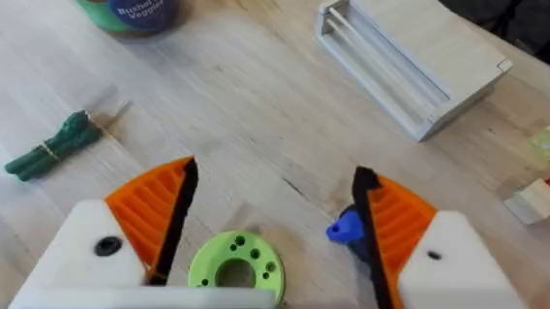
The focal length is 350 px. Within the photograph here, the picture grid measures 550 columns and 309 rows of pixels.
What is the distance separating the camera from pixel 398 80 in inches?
15.84

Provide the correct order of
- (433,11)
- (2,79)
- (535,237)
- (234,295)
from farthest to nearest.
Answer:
(2,79)
(433,11)
(535,237)
(234,295)

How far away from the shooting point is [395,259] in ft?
0.51

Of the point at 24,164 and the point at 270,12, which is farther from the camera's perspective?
the point at 270,12

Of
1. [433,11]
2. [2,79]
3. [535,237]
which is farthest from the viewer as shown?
[2,79]

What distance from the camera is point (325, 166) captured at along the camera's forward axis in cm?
38.4

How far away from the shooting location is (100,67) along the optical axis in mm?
440

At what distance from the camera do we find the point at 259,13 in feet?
1.54

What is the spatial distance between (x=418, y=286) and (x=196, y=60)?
0.38m

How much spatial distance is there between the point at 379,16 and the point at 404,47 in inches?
1.89

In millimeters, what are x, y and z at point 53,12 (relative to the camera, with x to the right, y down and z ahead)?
(-303, -195, 477)

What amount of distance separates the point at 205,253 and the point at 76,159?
0.19 metres

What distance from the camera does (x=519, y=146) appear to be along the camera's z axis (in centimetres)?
38.8

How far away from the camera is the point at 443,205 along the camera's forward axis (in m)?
0.36

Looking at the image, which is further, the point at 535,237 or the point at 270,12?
the point at 270,12

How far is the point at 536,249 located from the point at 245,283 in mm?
283

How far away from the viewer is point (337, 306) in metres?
0.33

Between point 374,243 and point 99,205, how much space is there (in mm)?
130

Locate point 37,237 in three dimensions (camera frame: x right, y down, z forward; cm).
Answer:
(-24.5, 8.6, 36.0)

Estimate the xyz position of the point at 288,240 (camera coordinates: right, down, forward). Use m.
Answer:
(0.013, 0.086, 0.355)

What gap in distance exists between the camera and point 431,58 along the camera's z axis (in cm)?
37.3

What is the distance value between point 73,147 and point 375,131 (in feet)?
1.10

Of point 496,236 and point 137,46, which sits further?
point 137,46
